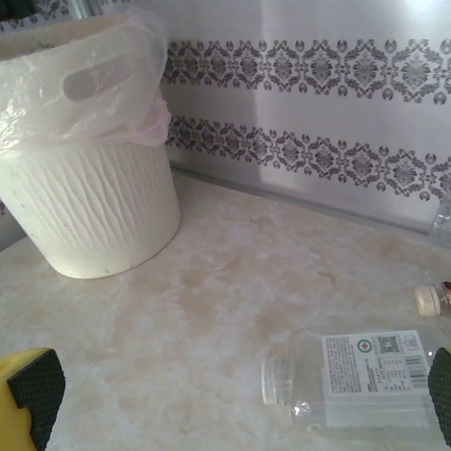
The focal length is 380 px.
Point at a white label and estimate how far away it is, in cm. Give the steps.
Pixel: (376, 371)
Endpoints: (374, 332), (377, 426)
Apparent size = sqrt((377 - 374)**2 + (426 - 332)**2) = 94 px
True size ~ 8.1 cm
Depth = focal length * true size / apparent size = 380 * 8.1 / 94 = 32.7 cm
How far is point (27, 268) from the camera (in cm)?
58.8
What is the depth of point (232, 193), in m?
0.669
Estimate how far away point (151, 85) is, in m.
0.443
